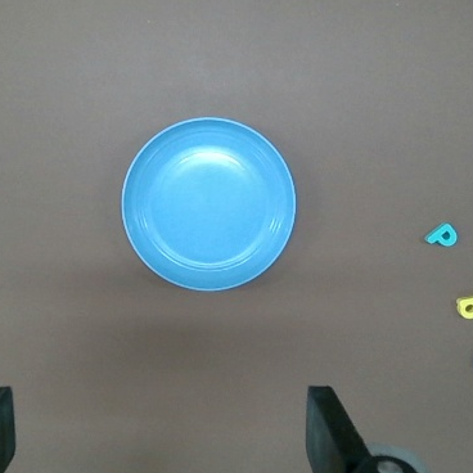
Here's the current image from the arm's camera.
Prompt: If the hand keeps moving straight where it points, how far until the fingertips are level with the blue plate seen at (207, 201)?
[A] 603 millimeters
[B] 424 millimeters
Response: B

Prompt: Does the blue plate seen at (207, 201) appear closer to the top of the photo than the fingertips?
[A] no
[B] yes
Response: B

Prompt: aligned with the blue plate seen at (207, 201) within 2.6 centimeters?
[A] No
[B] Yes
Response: A

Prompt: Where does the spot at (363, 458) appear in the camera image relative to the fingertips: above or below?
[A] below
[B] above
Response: A

